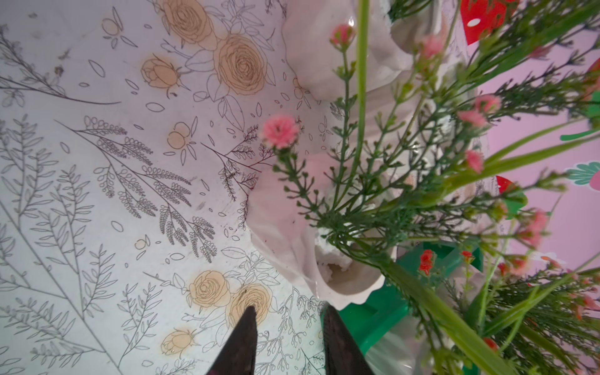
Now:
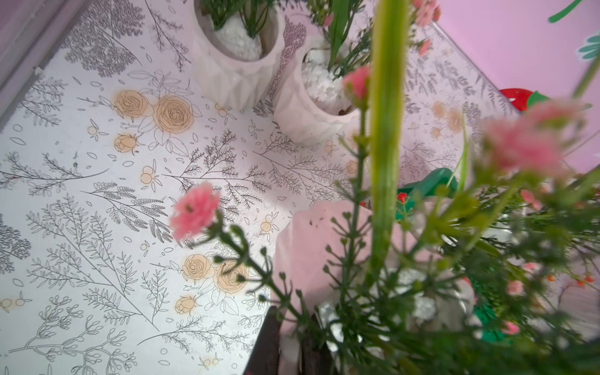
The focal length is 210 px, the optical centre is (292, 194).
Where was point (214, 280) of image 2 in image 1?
[227, 311]
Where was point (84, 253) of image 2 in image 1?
[26, 232]
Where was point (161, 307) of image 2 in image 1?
[139, 343]
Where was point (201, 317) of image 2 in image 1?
[194, 362]
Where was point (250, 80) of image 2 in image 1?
[383, 73]
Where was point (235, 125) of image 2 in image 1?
[307, 115]
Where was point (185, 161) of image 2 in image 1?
[237, 137]
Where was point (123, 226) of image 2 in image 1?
[116, 203]
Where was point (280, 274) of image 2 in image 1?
moved
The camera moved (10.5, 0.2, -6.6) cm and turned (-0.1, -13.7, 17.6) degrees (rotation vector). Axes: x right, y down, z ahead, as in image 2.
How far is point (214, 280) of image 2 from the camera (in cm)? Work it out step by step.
In image 1: (227, 311)
Lens distortion: small, but non-square pixels can throw off triangulation
Depth ≈ 23.8 cm
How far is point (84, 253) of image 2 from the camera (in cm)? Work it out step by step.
In image 1: (26, 232)
Lens distortion: small
Corrected for the turn = (26, 232) rotated by (0.1, 13.7, -17.6) degrees = (145, 280)
Disparity in x = 145 - 84 = 61 px
Pixels from centre = 145 - 292 = -147 px
Depth = (focal length · move right - pixels from centre · move ahead) / disparity = (210 · 10.5 - (-147) · (-6.6)) / 61 = (2205 - 970.2) / 61 = 1234.8 / 61 = 20.2 cm
